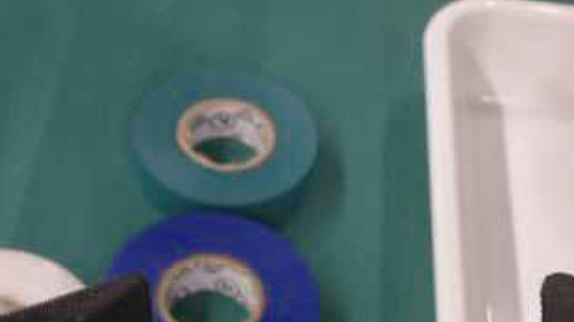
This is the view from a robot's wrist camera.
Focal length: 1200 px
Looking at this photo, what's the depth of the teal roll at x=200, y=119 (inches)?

18.1 inches

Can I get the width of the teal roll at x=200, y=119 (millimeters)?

68 millimeters

